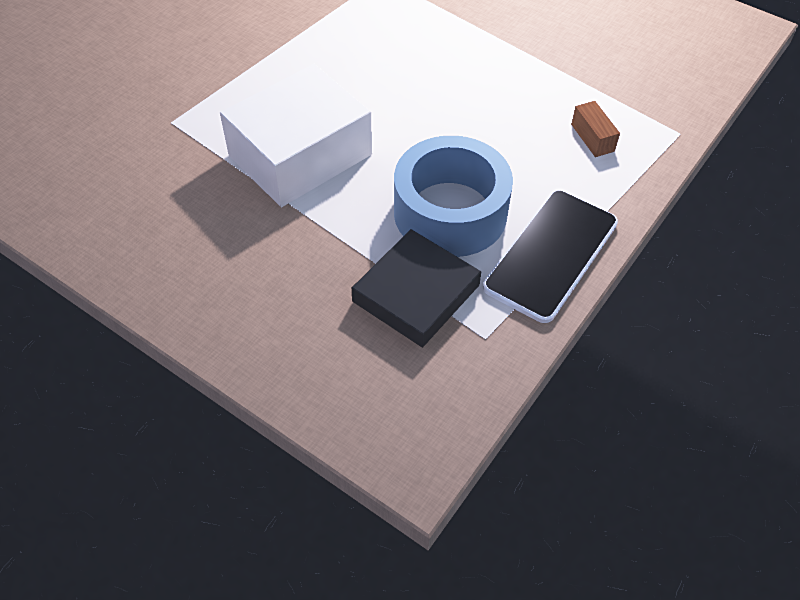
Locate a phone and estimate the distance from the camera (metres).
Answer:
(550,256), 0.787 metres

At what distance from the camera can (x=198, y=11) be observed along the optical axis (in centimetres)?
100.2

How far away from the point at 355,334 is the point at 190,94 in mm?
351

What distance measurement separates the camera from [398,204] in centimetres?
78.7

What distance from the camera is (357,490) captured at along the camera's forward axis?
67.0 centimetres

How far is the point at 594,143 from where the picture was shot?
0.86 meters

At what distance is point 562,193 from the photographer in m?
0.83

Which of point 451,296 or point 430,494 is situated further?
point 451,296

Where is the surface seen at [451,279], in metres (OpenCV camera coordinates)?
(0.044, -0.018, 0.753)

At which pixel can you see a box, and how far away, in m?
(416,287), 0.748 m

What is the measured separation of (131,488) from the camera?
5.316 feet

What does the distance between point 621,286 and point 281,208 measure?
4.024ft

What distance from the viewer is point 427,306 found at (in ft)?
2.42

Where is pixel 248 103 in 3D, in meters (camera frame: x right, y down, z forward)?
(-0.143, -0.186, 0.828)

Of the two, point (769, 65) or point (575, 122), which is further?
point (769, 65)

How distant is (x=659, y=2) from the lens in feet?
3.34

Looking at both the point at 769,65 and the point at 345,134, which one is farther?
the point at 769,65

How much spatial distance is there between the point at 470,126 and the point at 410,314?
258 millimetres

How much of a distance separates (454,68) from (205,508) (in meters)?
1.00
